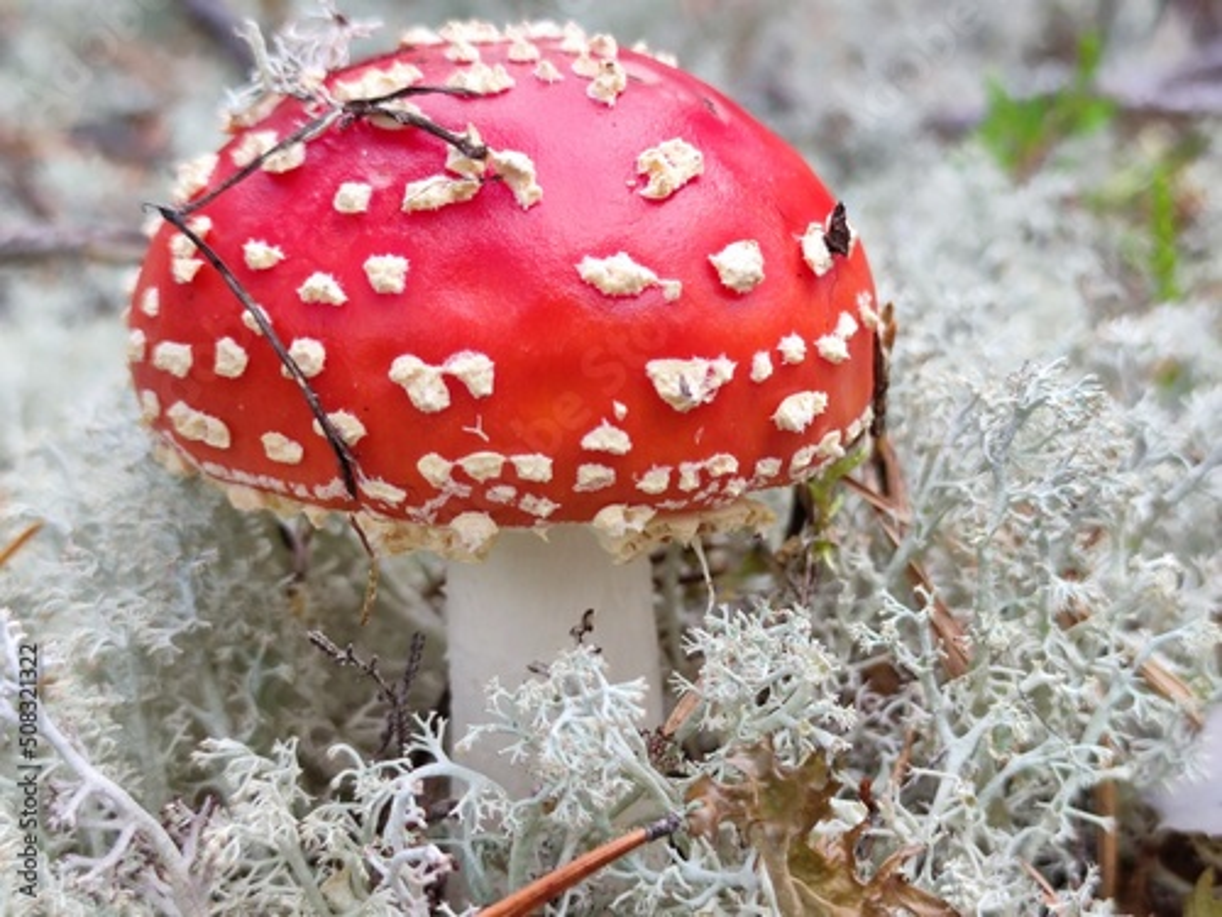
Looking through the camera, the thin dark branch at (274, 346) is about 201 mm away.
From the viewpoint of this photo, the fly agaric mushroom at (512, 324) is 198 mm away.
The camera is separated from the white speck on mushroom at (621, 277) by 199 mm.
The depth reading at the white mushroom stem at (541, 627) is 233 mm.
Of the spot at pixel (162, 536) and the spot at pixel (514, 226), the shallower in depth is the spot at pixel (514, 226).
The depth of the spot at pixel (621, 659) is 237 mm.
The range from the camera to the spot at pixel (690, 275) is 203 mm.
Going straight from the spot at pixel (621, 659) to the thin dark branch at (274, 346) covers 63 mm.
